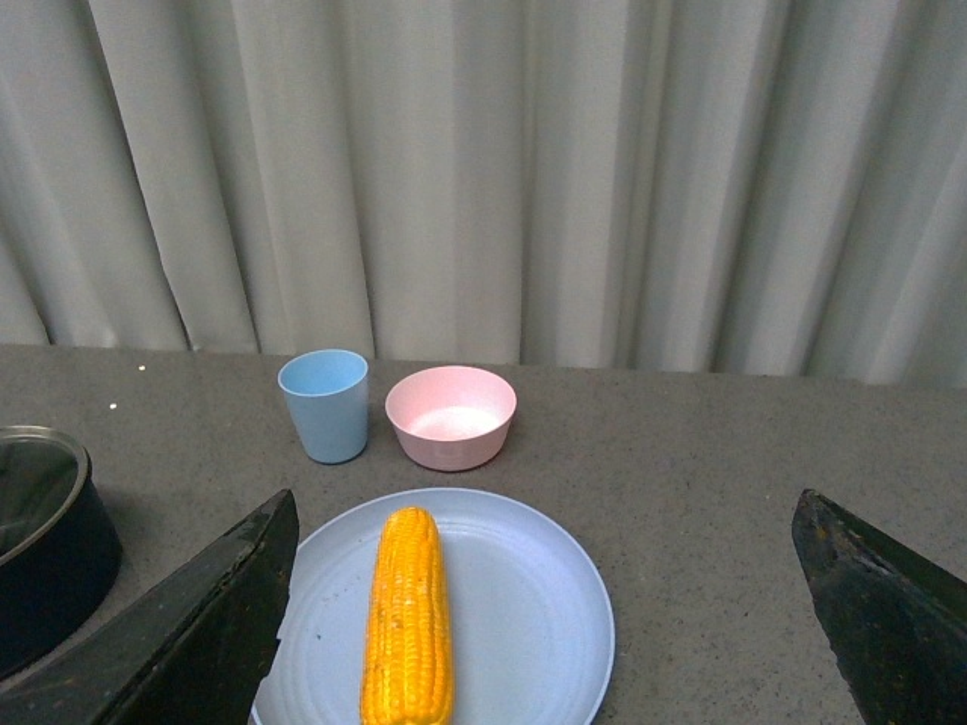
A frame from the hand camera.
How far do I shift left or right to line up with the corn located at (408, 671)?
48 mm left
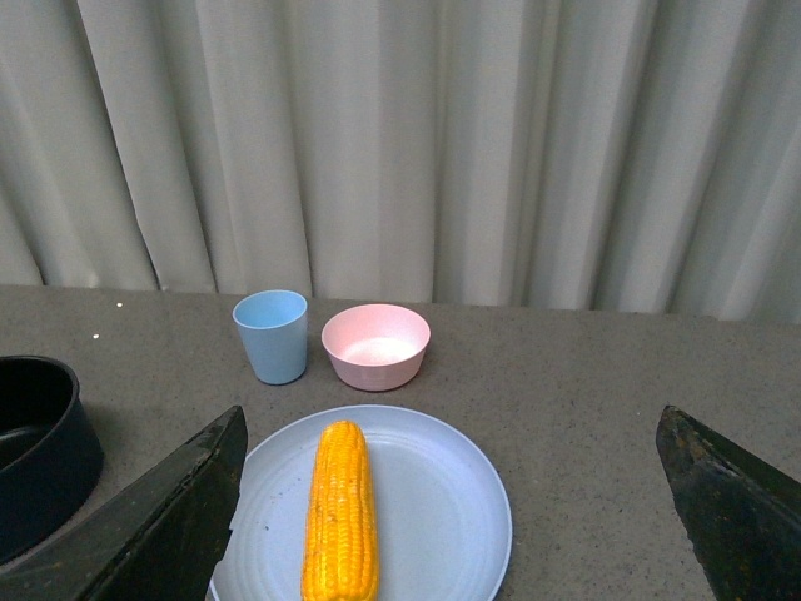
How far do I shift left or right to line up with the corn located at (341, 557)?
47 mm left
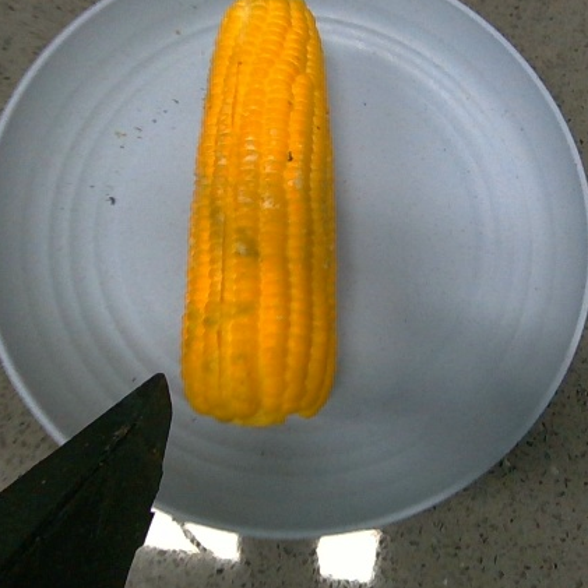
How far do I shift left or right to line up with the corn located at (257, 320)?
34 mm left
